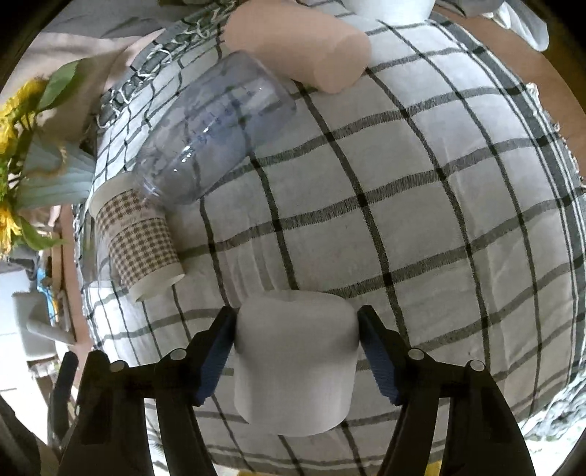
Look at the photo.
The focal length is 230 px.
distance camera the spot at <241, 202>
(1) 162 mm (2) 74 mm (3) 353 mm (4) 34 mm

(1) 162 mm

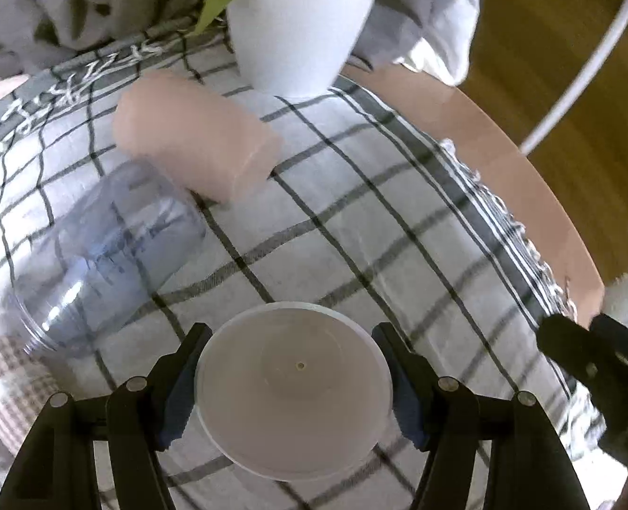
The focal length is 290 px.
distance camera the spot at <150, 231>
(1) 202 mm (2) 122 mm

(2) 122 mm

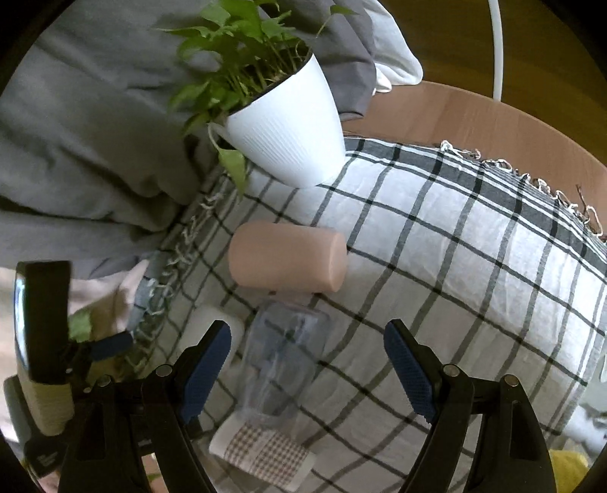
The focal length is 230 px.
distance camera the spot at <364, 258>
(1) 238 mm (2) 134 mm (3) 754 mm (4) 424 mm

(1) 238 mm

